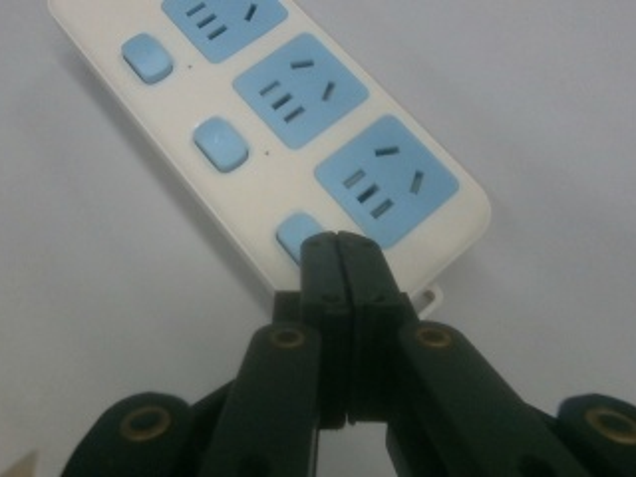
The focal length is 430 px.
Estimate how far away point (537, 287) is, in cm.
15.7
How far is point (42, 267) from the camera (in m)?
0.157
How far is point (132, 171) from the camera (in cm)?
16.7
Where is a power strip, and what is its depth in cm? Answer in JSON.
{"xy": [303, 156], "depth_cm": 13.7}
